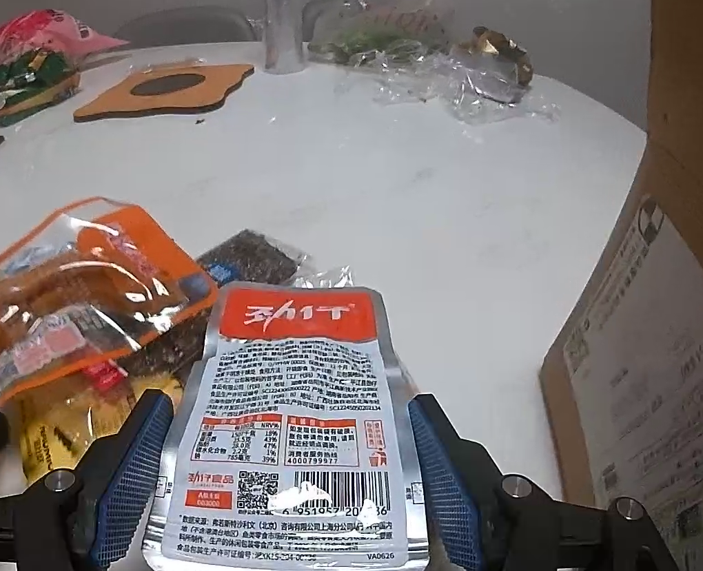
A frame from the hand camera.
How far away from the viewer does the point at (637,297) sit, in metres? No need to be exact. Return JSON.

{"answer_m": 0.11}

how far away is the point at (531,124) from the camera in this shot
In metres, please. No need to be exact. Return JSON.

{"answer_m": 0.42}

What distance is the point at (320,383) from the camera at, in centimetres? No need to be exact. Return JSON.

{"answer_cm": 12}

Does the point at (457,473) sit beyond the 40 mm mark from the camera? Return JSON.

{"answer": true}

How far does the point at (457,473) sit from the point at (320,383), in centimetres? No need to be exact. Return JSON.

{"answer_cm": 5}

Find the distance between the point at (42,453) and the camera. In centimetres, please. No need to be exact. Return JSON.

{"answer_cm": 11}

